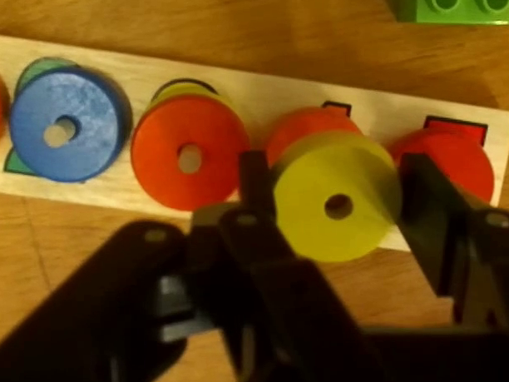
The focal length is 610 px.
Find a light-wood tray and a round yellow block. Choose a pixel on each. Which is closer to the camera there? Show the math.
Light-wood tray: pixel (387, 115), depth ≈ 21.6 cm
Round yellow block: pixel (336, 173), depth ≈ 16.0 cm
Compare the depths: 16.0 < 21.6
Closer to the camera: round yellow block
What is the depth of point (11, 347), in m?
0.089
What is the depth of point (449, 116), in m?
0.216
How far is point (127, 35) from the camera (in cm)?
21.5
